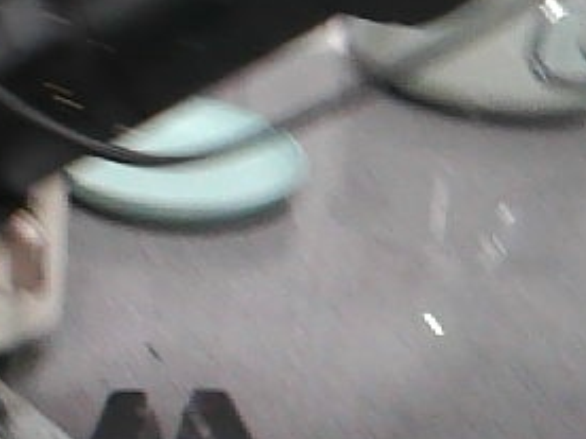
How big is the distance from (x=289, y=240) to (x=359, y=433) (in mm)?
201

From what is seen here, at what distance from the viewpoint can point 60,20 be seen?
0.899 feet

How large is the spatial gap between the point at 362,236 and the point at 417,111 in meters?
0.27

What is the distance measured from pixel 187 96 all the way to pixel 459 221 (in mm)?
481

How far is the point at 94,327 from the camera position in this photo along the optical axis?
1.879 feet

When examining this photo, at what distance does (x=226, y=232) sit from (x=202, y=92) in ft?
1.33

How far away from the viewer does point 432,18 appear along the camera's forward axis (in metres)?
0.28

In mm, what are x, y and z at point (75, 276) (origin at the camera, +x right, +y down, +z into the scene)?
(-130, 35, 619)

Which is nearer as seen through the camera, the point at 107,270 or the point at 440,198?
the point at 107,270

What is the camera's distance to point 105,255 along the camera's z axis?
64.7 centimetres

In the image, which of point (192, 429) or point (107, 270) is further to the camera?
point (107, 270)

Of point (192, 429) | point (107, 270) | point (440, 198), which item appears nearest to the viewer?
point (192, 429)

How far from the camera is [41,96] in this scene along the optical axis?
0.927 feet

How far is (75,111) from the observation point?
11.28 inches

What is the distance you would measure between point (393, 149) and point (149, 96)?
0.59 m

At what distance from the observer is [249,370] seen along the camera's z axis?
1.818 ft

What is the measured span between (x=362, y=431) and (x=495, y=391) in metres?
0.09

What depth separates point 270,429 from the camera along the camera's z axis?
512 mm

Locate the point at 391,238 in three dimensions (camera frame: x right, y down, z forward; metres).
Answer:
(0.065, 0.012, 0.715)

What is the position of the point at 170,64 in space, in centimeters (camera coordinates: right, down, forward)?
(-3.3, -4.2, 27.9)

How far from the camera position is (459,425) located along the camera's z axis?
1.758 ft

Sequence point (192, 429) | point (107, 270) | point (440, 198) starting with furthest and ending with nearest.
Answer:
point (440, 198), point (107, 270), point (192, 429)

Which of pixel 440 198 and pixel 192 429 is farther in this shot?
pixel 440 198
